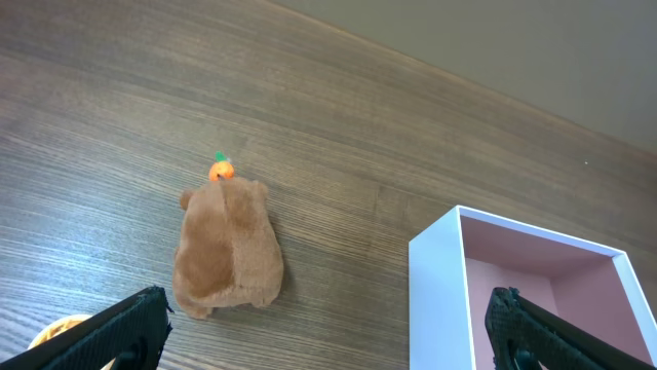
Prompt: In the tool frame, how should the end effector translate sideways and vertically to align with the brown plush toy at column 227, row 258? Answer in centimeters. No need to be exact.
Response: Left 7 cm, then down 7 cm

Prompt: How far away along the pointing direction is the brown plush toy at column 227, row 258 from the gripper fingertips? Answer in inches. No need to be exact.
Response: About 4 in

